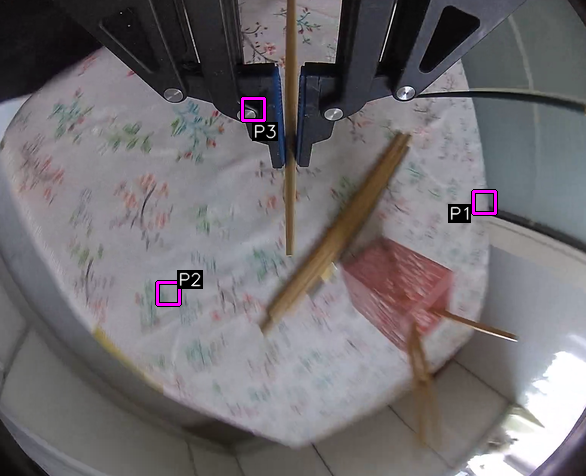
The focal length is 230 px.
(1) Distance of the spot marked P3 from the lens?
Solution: It's about 0.072 meters away.
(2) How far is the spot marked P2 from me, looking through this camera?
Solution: Estimated at 0.162 meters.
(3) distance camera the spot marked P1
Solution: Close to 0.334 meters.
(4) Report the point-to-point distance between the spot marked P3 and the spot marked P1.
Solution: Best guess: 0.462 meters.
